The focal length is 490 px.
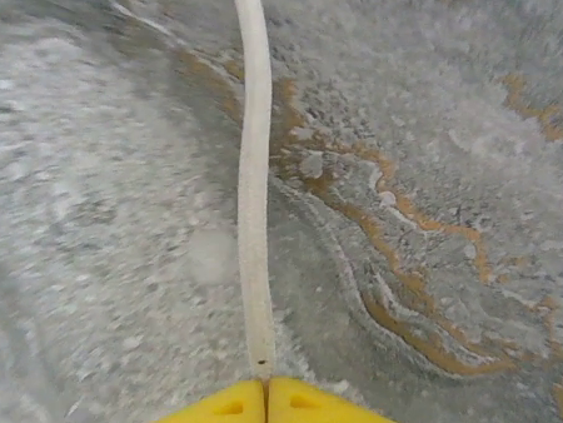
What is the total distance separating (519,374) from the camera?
105 millimetres

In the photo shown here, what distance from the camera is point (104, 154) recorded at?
10.5 cm

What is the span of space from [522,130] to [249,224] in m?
0.059

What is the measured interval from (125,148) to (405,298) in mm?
68

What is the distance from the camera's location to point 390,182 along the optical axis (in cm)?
10.4

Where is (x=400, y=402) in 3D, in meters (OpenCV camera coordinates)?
(0.026, 0.041, 0.106)

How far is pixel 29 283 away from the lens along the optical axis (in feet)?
0.352

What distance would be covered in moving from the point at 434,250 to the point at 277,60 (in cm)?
5.2

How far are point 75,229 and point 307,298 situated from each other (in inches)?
2.09

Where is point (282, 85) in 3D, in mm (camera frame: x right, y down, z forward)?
(0, -26, 103)

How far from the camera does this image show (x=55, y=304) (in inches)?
4.22

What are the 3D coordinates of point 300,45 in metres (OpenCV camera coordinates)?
(0.004, -0.035, 0.103)

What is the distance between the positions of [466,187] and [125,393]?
87 mm

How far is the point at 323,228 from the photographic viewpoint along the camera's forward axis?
10.5cm

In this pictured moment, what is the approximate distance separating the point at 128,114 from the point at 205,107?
1.7 cm

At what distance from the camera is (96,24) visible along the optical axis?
0.104 meters

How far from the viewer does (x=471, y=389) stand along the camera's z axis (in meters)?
0.105

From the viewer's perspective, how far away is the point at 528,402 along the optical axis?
0.345ft
